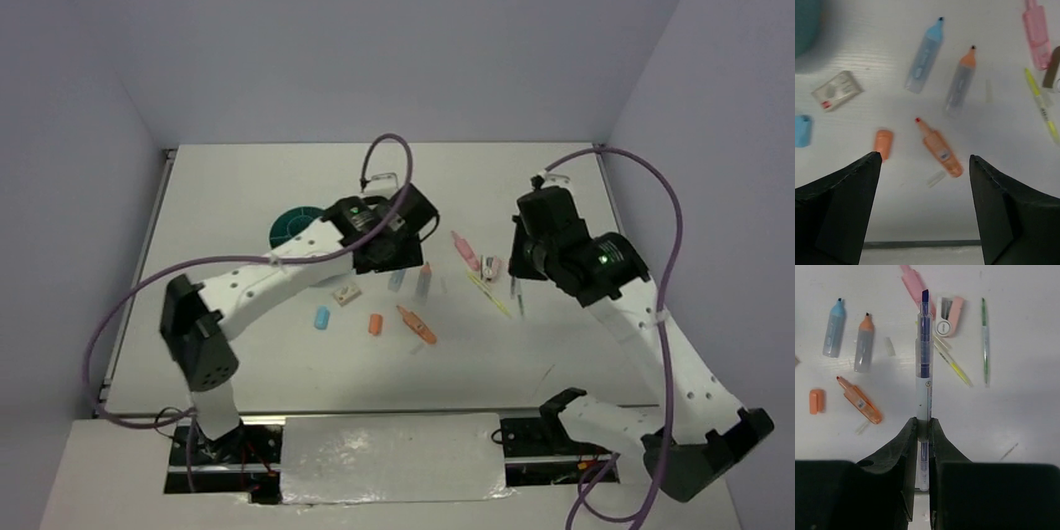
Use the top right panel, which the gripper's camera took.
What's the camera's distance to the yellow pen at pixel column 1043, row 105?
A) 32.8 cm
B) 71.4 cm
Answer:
A
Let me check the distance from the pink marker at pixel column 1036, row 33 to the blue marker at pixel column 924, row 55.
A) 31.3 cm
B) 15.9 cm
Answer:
B
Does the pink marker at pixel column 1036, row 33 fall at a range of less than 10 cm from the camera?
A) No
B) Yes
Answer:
A
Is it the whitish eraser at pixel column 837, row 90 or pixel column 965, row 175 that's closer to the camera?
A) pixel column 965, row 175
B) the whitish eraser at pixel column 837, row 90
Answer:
B
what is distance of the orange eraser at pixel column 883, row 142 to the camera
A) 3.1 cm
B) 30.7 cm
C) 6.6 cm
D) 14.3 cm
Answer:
B
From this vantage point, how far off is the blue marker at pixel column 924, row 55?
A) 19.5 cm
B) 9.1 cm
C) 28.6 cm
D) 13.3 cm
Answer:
C
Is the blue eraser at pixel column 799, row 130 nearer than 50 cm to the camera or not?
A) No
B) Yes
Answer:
B
